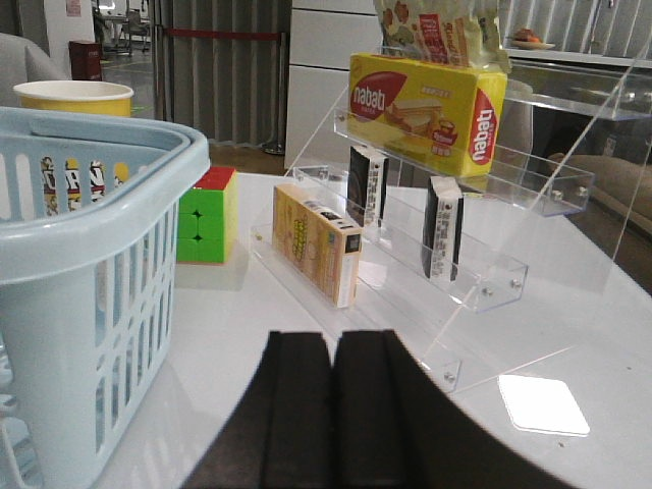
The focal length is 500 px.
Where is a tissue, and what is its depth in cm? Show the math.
Location: (443, 229)
Endpoints: (438, 277), (446, 178)
Apparent span = √((446 − 438)² + (277 − 178)²) = 99 px
Physical span ≈ 8.3 cm
Distance = focal length × physical span / apparent span = 500 × 8.3 / 99 = 41.9 cm
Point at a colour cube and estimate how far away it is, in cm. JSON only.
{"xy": [205, 214], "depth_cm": 55.1}
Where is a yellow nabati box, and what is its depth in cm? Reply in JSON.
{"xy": [428, 102], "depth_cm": 47.4}
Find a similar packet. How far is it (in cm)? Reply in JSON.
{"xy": [367, 183], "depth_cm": 49.6}
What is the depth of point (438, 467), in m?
0.069
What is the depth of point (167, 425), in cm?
35.4
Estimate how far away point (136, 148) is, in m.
0.381
